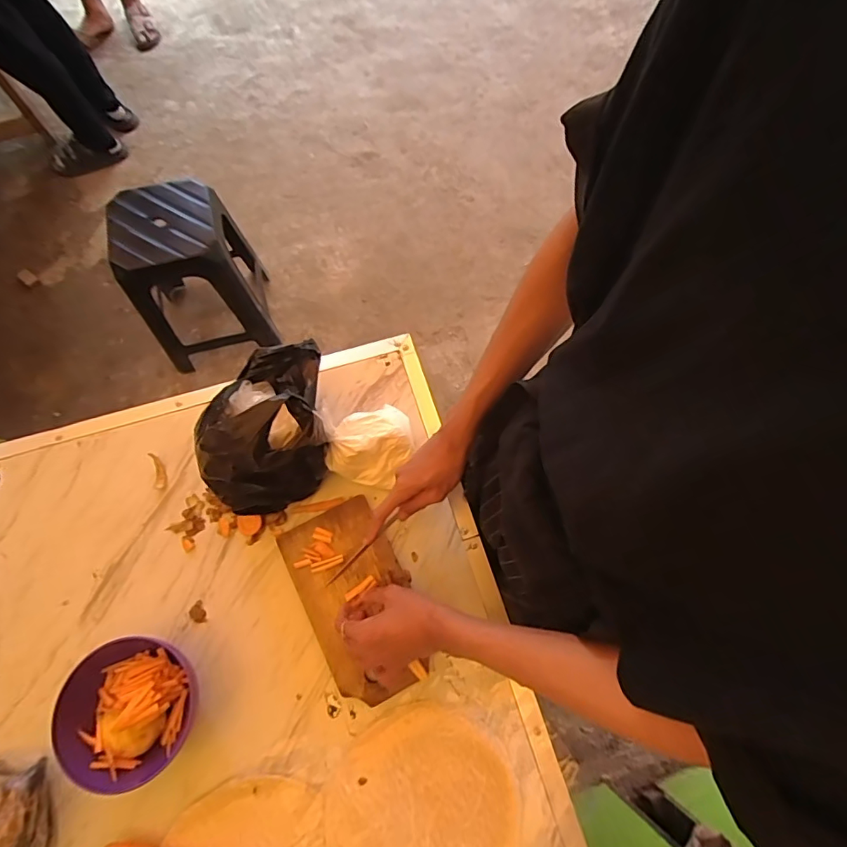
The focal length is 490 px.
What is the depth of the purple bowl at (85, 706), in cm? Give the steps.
Endpoints: (123, 637), (123, 793)
Actual size ≈ 18.3 cm
Size in the image = 793 - 637 = 156 px
Depth = focal length * actual size / size in the image = 490 * 18.3 / 156 = 57.5 cm
